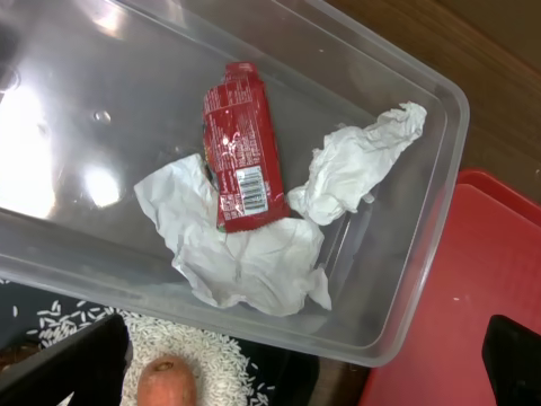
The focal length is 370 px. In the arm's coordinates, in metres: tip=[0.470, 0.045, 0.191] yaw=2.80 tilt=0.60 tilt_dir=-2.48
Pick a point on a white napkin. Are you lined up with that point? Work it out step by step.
White napkin: pixel (249, 266)
Where the gripper would land if lowered vertically: (225, 262)
Offset right in the picture ≈ 0.017 m
Offset up in the picture ≈ -0.004 m
Picture right, in the arm's axes = (cos(yaw), sin(yaw)) = (cos(2.80), sin(2.80)) = (-0.942, 0.335)
Picture up, in the arm's axes = (-sin(yaw), cos(yaw)) = (-0.335, -0.942)
Move = offset right × picture right + offset up × picture up = 0.017 × (-0.942, 0.335) + (-0.004) × (-0.335, -0.942) = (-0.015, 0.009) m
New position = tip + move = (0.470, 0.045) + (-0.015, 0.009) = (0.455, 0.054) m
Distance to move = √((-0.015)² + 0.009²) = 0.017 m
Lined up (within 0.02 m)? 0.017 < 0.02, so yes
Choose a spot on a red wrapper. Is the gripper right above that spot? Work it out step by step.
Red wrapper: pixel (239, 140)
Where the gripper would land if lowered vertically: (225, 262)
Offset right in the picture ≈ 0.008 m
Offset up in the picture ≈ 0.082 m
Picture right, in the arm's axes = (cos(yaw), sin(yaw)) = (cos(2.80), sin(2.80)) = (-0.942, 0.335)
Picture up, in the arm's axes = (-sin(yaw), cos(yaw)) = (-0.335, -0.942)
Move = offset right × picture right + offset up × picture up = 0.008 × (-0.942, 0.335) + 0.082 × (-0.335, -0.942) = (-0.035, -0.075) m
New position = tip + move = (0.470, 0.045) + (-0.035, -0.075) = (0.435, -0.030) m
Distance to move = √((-0.035)² + (-0.075)²) = 0.083 m
Lined up (within 0.02 m)? 0.083 ≥ 0.02, so no
